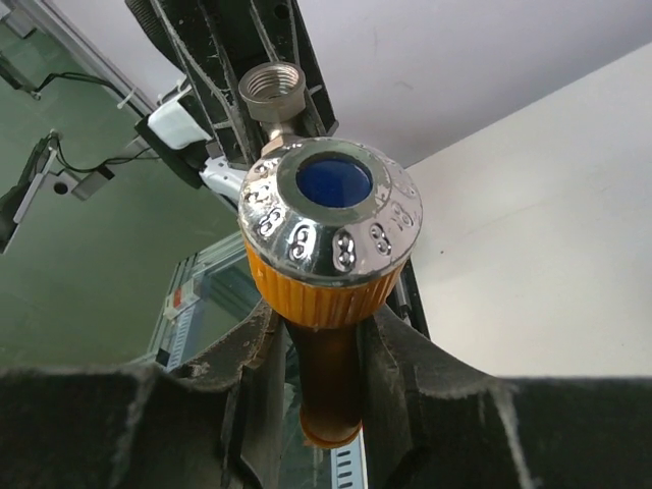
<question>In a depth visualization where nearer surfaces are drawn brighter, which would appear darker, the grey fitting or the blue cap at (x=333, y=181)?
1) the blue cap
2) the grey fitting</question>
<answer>2</answer>
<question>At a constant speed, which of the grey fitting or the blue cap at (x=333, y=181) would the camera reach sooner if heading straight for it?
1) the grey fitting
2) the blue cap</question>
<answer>2</answer>
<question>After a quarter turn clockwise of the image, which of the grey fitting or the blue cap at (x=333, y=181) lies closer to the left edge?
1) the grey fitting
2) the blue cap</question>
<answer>2</answer>
